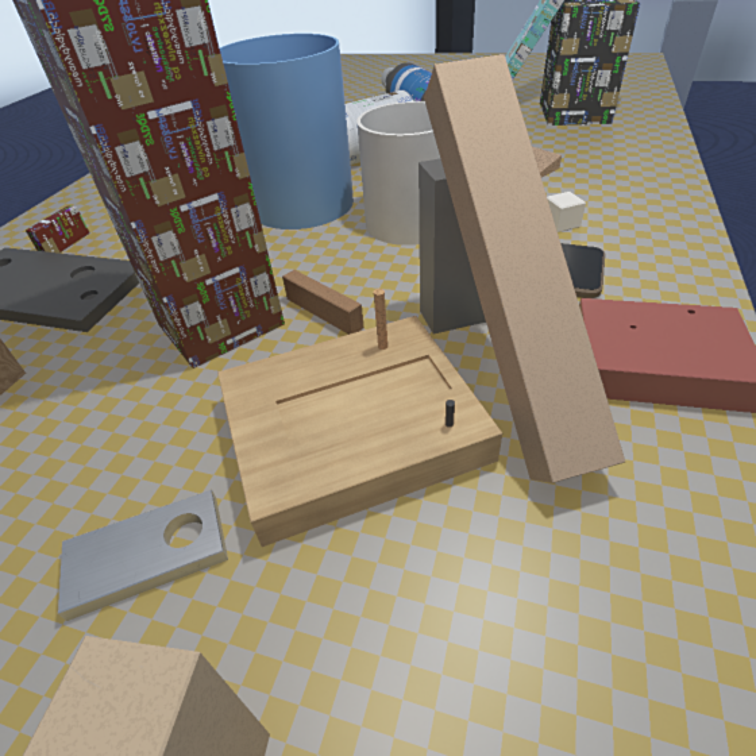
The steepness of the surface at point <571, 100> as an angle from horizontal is 90 degrees.
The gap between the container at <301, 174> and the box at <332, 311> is 0.115m.
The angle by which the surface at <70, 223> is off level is 90 degrees.
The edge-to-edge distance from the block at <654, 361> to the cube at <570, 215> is 0.141m.
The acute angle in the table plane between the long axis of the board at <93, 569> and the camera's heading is 72 degrees.
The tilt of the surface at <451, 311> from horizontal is 90 degrees.
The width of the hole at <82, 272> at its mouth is 0.022m.
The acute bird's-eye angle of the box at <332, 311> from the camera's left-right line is 43 degrees.
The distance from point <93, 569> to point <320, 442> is 0.130m.
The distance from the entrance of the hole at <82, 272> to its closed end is 0.004m.
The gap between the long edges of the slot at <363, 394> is 0.035m.
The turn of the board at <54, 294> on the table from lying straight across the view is 16 degrees.
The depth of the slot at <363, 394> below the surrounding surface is 0.003m.
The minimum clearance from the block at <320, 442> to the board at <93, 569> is 0.018m.
